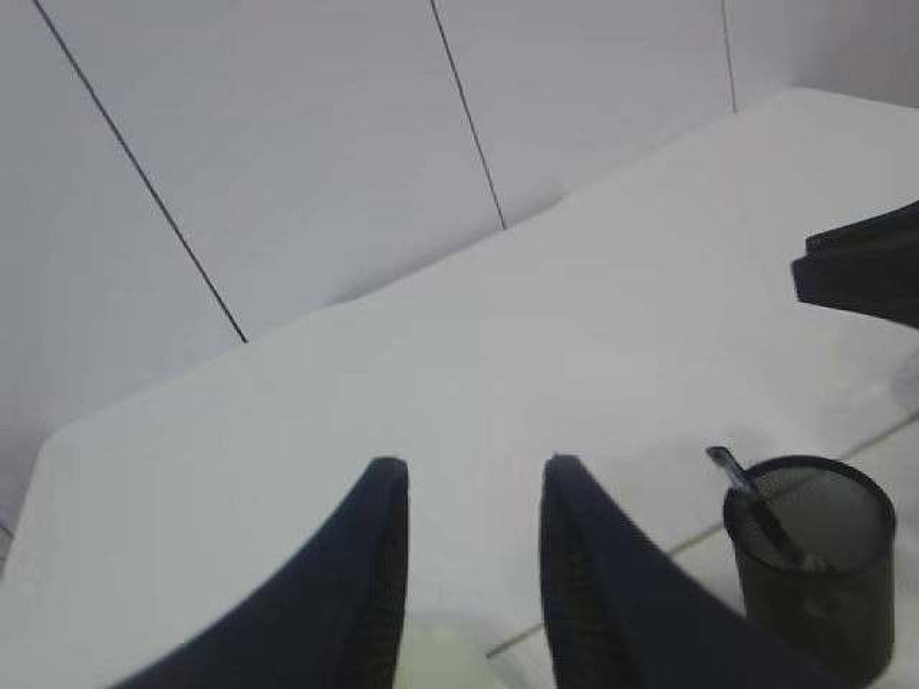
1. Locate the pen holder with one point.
(812, 567)
